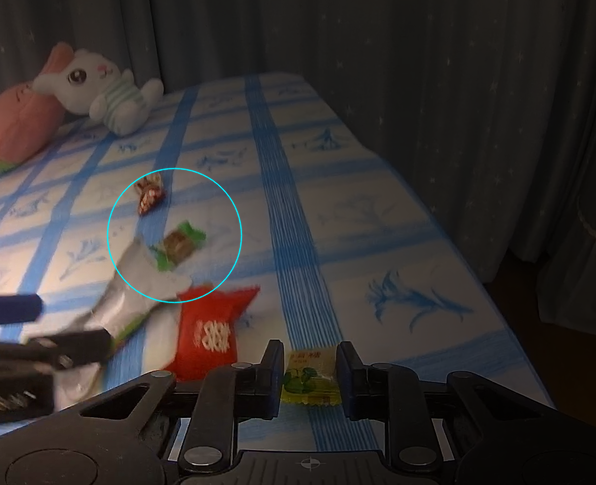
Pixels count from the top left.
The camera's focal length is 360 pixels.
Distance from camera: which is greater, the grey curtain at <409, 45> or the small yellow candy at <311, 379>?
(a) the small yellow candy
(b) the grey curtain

b

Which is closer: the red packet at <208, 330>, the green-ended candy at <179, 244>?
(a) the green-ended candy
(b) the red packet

b

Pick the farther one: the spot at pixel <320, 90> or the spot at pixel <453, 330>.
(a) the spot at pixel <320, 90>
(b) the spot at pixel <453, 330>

a

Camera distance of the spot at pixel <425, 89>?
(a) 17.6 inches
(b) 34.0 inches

b

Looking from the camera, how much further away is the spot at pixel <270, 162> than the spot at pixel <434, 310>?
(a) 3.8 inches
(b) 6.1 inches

b

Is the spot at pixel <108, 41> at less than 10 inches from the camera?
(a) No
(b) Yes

a

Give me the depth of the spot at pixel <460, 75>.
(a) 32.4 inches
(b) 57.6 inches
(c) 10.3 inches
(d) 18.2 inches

a

